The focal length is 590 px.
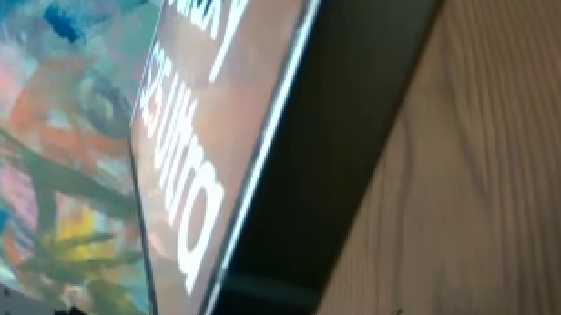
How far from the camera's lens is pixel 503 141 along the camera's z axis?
15.71 inches

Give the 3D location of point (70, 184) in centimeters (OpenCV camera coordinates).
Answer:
(-41.1, 5.3, 110.6)

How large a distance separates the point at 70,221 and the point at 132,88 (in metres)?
0.41

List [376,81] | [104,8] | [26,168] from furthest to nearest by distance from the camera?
[26,168] > [104,8] > [376,81]

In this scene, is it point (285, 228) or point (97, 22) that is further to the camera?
point (97, 22)

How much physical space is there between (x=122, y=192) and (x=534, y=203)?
34.04 inches

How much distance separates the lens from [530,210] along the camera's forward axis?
35.2cm

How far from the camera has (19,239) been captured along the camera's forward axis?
49.22 inches

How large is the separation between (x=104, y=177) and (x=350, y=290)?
2.458 feet

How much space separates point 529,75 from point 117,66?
0.64 meters

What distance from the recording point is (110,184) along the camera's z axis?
109.1 centimetres

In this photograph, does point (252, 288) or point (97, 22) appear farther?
point (97, 22)

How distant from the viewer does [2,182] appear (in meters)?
1.12

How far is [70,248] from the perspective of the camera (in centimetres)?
125.2

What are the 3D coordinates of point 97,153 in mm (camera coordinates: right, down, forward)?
(-332, -7, 1035)

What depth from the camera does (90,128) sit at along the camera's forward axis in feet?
3.26

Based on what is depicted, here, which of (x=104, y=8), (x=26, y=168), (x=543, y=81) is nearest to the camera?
(x=543, y=81)

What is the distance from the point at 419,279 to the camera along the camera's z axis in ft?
1.26

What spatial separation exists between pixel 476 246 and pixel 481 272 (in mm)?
19

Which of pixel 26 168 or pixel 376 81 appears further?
pixel 26 168

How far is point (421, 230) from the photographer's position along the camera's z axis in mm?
410

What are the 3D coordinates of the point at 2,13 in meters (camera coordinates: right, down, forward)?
(-0.423, -0.222, 0.848)

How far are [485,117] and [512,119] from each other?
2.2 cm
